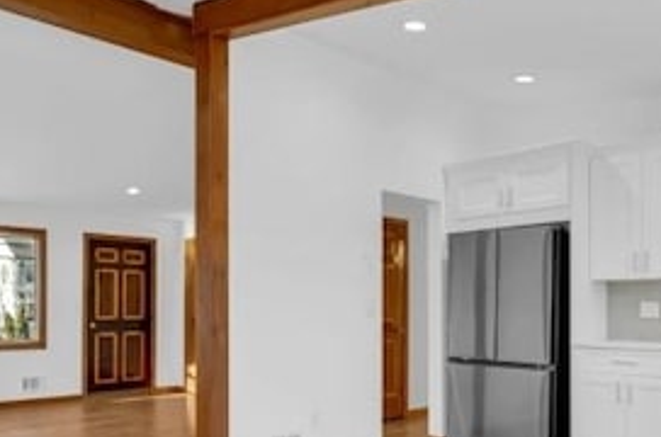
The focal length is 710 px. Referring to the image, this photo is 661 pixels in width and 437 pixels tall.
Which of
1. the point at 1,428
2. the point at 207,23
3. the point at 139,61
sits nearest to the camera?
the point at 207,23

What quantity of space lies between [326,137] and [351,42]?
2.13 ft

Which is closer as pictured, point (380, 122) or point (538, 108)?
point (380, 122)

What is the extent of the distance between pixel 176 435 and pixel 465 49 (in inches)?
162

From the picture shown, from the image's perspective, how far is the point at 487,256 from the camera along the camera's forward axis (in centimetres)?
578

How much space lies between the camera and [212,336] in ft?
13.7

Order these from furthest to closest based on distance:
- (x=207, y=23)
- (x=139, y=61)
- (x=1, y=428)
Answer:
(x=1, y=428) > (x=139, y=61) > (x=207, y=23)

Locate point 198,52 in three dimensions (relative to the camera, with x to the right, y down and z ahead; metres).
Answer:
(-0.81, -0.97, 4.35)

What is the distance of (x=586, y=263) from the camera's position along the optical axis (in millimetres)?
5522

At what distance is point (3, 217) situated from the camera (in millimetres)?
8360

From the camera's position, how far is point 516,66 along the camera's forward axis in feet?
18.1

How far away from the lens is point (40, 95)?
560 centimetres

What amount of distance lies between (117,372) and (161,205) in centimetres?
242

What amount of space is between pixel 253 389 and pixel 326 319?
0.82 meters

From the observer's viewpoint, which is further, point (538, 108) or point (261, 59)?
point (538, 108)

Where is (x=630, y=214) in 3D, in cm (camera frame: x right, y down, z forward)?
(213, 1, 547)

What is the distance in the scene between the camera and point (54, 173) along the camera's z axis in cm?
735

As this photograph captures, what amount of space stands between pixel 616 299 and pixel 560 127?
163cm

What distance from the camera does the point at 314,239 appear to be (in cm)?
493

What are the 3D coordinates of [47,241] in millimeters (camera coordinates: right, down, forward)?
(-3620, 303, 8722)

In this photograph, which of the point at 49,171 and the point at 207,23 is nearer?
the point at 207,23

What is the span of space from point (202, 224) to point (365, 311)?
1606 millimetres

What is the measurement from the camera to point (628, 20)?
4.58m
